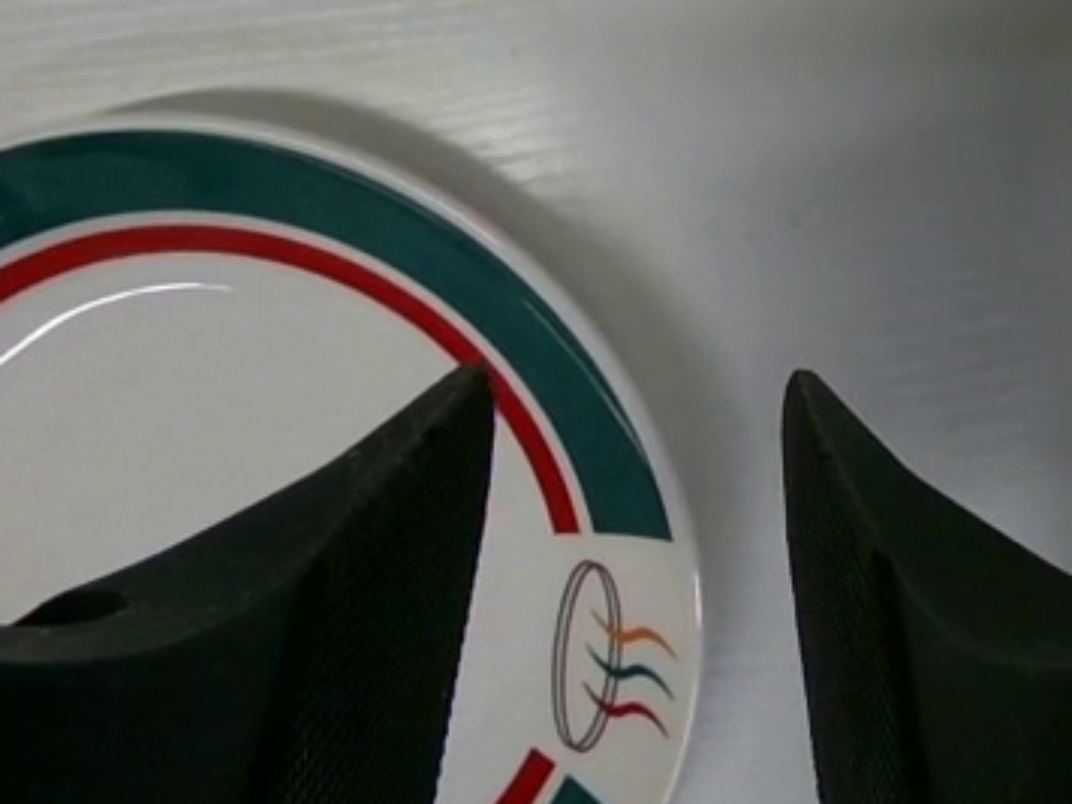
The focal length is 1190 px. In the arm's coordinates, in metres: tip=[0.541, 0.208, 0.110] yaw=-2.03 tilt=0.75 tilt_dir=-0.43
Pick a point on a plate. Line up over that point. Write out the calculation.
Plate: at (115, 326)
Going straight down, the gripper lands at: (665, 288)
Gap right in the picture ≈ -0.111 m
Gap up in the picture ≈ -0.009 m
Picture right, in the arm's axes = (cos(yaw), sin(yaw)) = (cos(-2.03), sin(-2.03)) = (-0.443, -0.896)
Picture up, in the arm's axes = (-sin(yaw), cos(yaw)) = (0.896, -0.443)
Move = gap right * picture right + gap up * picture up = -0.111 * (-0.443, -0.896) + (-0.009) * (0.896, -0.443) = (0.041, 0.103) m
New position = tip + move = (0.541, 0.208) + (0.041, 0.103) = (0.582, 0.311) m
Length of the move = sqrt(0.041^2 + 0.103^2) = 0.111 m
Lined up to begin with (within 0.02 m)? 0.111 >= 0.02, so no
